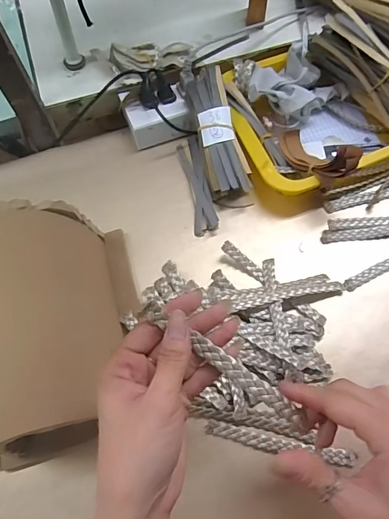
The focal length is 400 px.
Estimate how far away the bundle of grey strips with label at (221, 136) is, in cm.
47.0
